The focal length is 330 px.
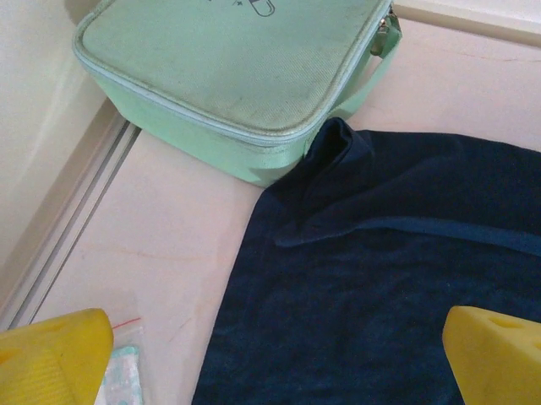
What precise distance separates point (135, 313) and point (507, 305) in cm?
31.0

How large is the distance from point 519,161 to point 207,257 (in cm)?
30.2

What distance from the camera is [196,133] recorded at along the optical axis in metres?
0.264

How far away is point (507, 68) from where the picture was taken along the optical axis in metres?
0.348

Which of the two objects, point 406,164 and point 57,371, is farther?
point 406,164

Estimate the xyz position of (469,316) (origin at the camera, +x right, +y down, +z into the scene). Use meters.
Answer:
(0.050, 0.029, 0.083)

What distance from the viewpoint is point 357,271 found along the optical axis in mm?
284

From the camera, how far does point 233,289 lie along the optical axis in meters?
0.285

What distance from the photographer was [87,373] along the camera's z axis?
0.275ft

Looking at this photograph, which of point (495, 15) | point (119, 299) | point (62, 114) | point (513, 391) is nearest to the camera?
point (513, 391)

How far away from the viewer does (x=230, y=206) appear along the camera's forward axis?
311 millimetres

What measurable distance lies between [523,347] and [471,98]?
341 mm

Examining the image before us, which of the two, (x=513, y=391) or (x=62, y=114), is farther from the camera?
(x=62, y=114)

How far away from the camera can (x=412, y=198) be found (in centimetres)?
29.8

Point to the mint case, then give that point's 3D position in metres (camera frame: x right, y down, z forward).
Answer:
[237, 76], at (-0.026, -0.097, 0.255)

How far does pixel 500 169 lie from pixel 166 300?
325 millimetres

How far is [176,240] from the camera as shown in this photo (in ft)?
0.995

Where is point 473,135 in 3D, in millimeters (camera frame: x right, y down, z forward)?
(199, -66, 324)
